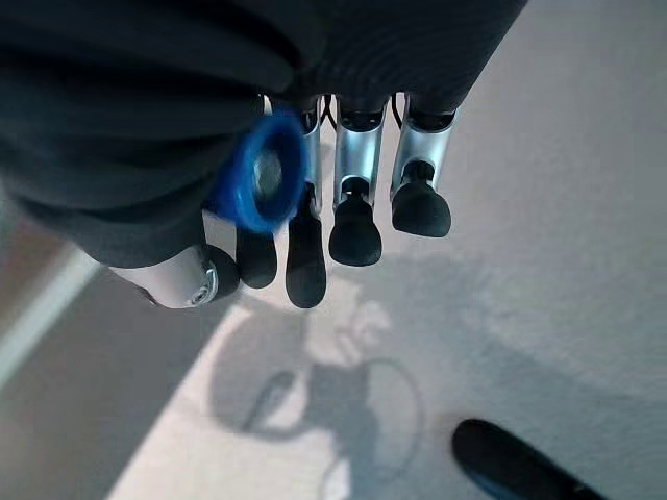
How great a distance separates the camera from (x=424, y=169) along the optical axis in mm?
132

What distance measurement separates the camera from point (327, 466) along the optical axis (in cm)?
41.1

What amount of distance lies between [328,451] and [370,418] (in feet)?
0.22

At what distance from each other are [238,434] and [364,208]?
39.7 cm

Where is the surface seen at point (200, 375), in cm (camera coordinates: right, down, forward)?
(-16.4, 15.6, 46.6)

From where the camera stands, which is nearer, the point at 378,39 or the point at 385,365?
the point at 378,39

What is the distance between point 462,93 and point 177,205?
0.08 metres

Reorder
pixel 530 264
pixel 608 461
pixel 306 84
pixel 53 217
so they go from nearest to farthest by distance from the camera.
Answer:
pixel 53 217, pixel 306 84, pixel 608 461, pixel 530 264

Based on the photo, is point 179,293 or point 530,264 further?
point 530,264

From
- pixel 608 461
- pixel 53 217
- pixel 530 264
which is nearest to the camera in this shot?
pixel 53 217

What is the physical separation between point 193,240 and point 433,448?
442mm

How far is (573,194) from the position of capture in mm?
515

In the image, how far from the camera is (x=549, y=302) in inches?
18.10

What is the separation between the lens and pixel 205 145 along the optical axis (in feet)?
0.21

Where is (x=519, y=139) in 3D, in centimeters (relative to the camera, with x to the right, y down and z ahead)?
(34.9, -21.7, 56.8)

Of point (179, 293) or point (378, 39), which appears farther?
point (179, 293)

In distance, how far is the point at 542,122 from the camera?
0.58 m

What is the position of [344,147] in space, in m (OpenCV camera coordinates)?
(0.012, -0.049, 0.138)

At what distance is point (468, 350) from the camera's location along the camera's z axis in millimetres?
450

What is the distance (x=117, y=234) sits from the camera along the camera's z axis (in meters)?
0.07

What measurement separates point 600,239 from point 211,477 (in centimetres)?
63.0

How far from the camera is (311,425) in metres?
0.42

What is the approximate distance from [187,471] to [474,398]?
0.38 meters
